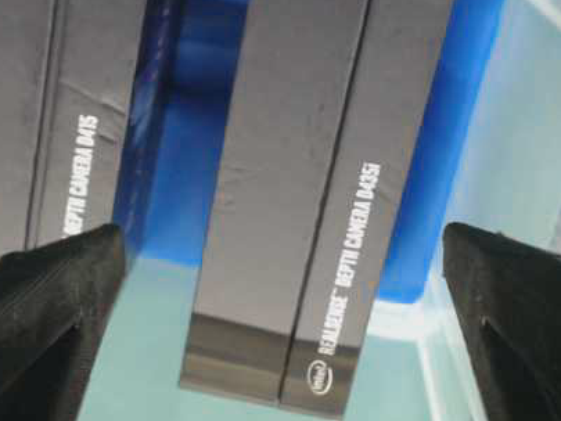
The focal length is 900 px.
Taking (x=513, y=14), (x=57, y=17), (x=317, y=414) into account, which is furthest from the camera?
(x=513, y=14)

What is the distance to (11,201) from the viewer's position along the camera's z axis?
10.03 inches

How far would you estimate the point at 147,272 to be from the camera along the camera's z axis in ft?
1.193

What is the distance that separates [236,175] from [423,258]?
12.8 centimetres

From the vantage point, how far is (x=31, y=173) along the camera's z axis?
25.2 centimetres

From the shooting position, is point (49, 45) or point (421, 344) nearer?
point (49, 45)

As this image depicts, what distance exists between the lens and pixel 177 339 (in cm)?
36.0

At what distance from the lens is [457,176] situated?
0.343 meters

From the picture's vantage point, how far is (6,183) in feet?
0.830

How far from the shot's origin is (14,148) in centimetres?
24.9

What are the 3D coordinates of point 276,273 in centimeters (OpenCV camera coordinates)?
(-0.1, 1.8, 26.1)

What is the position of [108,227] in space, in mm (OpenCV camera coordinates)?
(-30, 3, 160)

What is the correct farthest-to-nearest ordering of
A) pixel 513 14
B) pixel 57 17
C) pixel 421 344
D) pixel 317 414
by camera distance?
pixel 421 344 → pixel 513 14 → pixel 317 414 → pixel 57 17

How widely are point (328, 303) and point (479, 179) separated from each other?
92 mm

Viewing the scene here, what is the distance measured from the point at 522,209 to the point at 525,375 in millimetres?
160

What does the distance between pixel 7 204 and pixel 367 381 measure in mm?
169

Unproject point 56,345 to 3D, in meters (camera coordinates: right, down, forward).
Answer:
(-0.033, 0.020, 0.134)

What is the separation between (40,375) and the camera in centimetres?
13.1

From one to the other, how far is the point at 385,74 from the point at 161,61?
0.087 m

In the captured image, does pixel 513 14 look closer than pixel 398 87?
No

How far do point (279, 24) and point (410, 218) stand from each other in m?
0.135

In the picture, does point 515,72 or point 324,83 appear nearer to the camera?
point 324,83

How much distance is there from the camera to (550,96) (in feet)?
0.877
